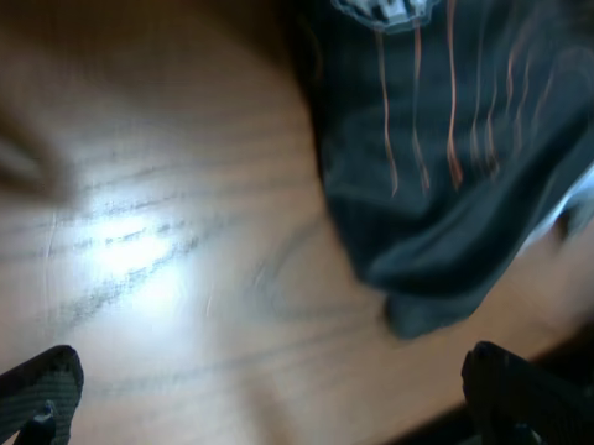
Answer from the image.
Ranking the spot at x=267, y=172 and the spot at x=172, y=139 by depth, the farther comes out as the spot at x=267, y=172.
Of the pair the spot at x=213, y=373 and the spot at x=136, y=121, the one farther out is the spot at x=213, y=373.
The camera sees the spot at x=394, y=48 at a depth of 0.14 m.
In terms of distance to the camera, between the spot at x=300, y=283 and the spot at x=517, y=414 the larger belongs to the spot at x=300, y=283.
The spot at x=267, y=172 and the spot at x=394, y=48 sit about 0.06 m from each other.
